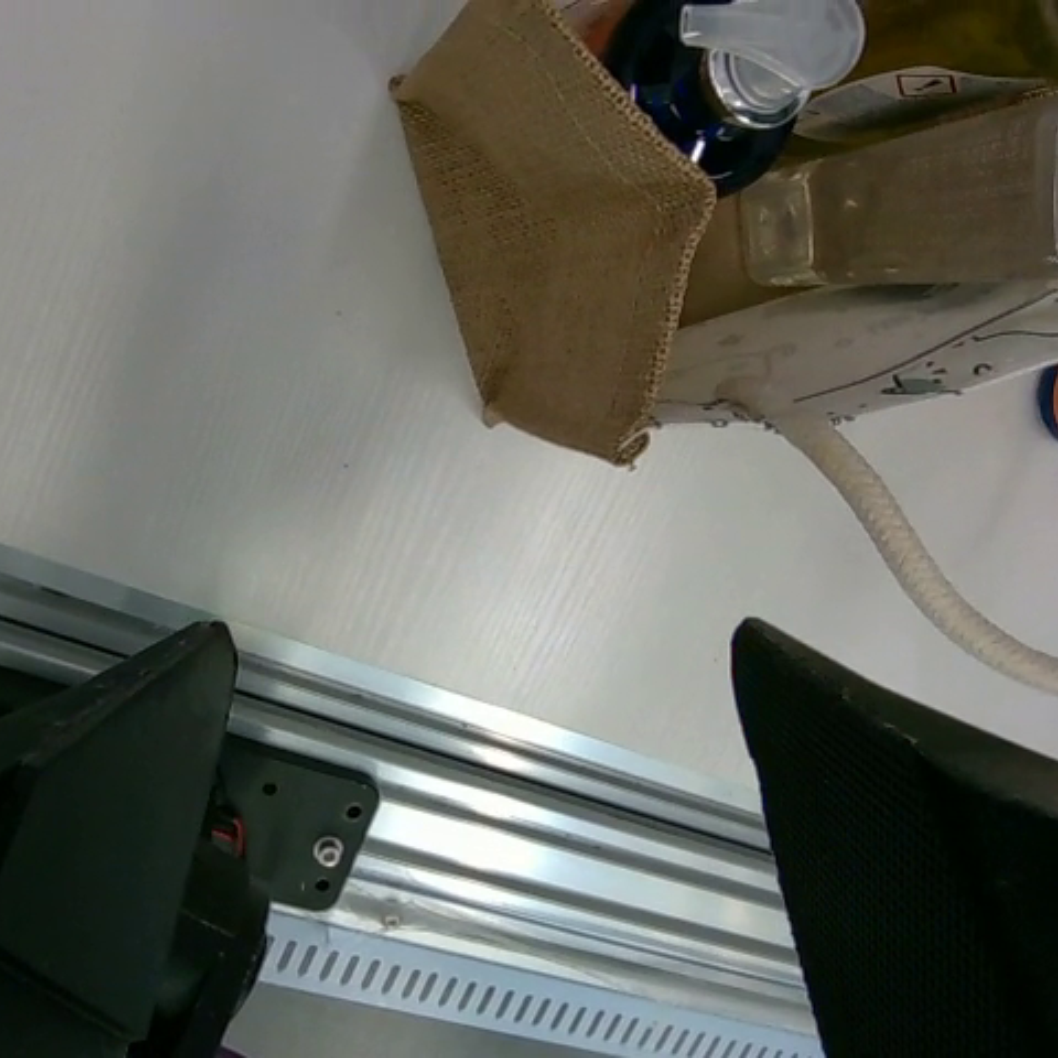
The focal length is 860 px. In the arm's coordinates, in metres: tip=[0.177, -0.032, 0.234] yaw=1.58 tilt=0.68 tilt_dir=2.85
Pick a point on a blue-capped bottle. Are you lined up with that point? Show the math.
Blue-capped bottle: at (719, 76)
Spot straight below the gripper: (361, 460)
Error right in the image ≈ 0.071 m
Error up in the image ≈ 0.108 m
Image right, in the arm's axes = (cos(yaw), sin(yaw)) = (cos(1.58), sin(1.58)) = (-0.009, 1.000)
Image up, in the arm's axes = (-sin(yaw), cos(yaw)) = (-1.000, -0.009)
Move = error right * image right + error up * image up = 0.071 * (-0.009, 1.000) + 0.108 * (-1.000, -0.009) = (-0.109, 0.070) m
New position = tip + move = (0.177, -0.032) + (-0.109, 0.070) = (0.068, 0.038) m
Length of the move = sqrt((-0.109)^2 + 0.070^2) = 0.130 m
Lined up (within 0.02 m)? 0.130 >= 0.02, so no
